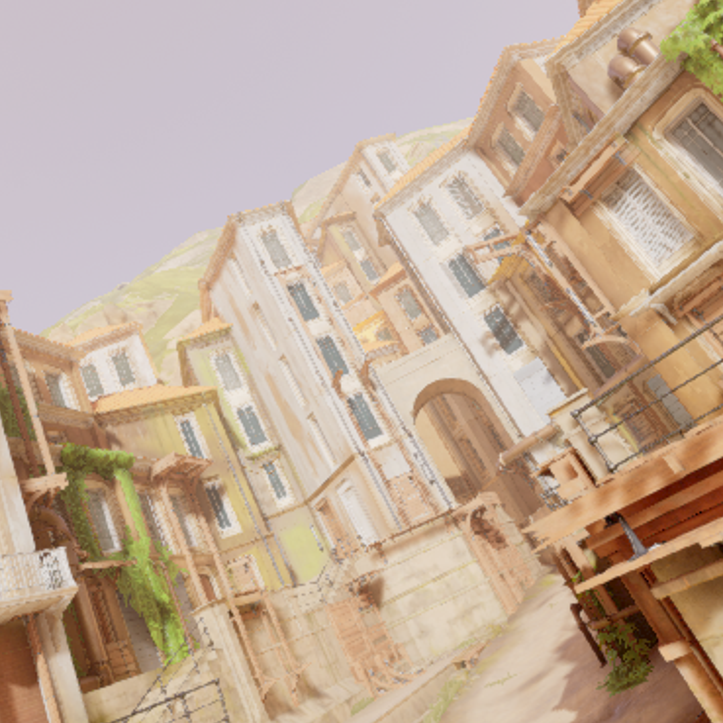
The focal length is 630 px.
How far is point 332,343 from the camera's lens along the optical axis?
114 feet

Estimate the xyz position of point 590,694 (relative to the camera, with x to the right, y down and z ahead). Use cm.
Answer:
(500, 739, 1405)

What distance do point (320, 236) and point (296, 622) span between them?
175ft

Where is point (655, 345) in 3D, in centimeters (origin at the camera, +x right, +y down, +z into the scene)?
(801, -37, 1825)

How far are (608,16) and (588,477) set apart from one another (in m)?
18.7

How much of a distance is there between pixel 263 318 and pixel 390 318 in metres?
17.4

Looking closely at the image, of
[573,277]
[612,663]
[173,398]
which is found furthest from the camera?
[173,398]

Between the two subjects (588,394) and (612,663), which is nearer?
(588,394)

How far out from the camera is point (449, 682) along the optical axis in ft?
67.1

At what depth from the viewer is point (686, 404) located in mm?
17792

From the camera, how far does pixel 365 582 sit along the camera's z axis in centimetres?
2658

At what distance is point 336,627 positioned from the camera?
73.2 feet

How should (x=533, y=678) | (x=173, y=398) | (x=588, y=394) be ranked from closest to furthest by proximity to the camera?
(x=588, y=394) < (x=533, y=678) < (x=173, y=398)

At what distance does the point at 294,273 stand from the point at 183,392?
31.2ft

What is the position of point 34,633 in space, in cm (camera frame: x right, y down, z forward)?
(-824, 687, 1472)

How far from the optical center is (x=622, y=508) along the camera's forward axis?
6771 millimetres

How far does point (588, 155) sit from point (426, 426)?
1091 inches

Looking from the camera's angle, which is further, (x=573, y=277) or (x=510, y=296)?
(x=510, y=296)

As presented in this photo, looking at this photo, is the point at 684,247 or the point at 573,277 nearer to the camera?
the point at 684,247

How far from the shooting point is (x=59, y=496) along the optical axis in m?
22.1

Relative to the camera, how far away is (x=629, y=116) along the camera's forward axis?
1832 centimetres

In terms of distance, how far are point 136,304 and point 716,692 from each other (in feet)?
211

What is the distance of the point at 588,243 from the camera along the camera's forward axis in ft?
64.0
